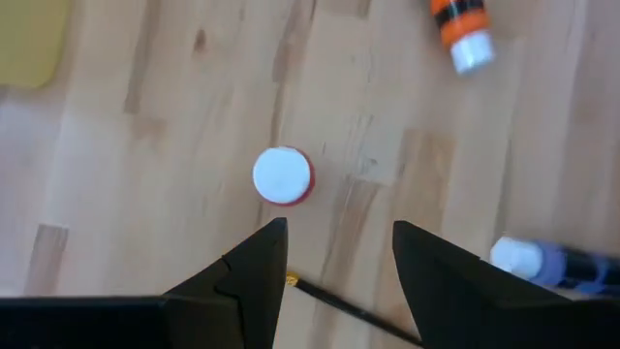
[request] If the screen darkens row by row starting at the top, which of the small red paint bottle at (283, 176) or the thin paintbrush at (360, 315) goes dark first?
[reply] The small red paint bottle
[request] Rotating the picture 90 degrees counterclockwise, which would sit farther left, the thin paintbrush at (360, 315) or the small red paint bottle at (283, 176)?
[reply] The small red paint bottle
[request] Suppose you list the objects from nearest to farthest relative to the camera. Is the thin paintbrush at (360, 315) listed earlier than the small red paint bottle at (283, 176)?
[reply] No
[request] Using a camera frame where z increases straight out from the lens, is the z value of the thin paintbrush at (360, 315) smaller than that of the small red paint bottle at (283, 176)?
[reply] No
